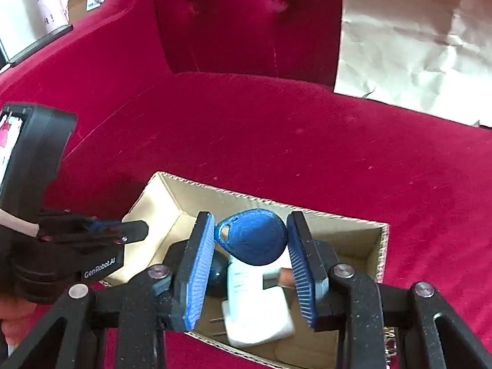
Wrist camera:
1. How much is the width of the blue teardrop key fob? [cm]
3 cm
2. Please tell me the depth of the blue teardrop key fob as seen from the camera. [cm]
11 cm
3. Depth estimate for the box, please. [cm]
27 cm
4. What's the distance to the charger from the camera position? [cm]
19 cm
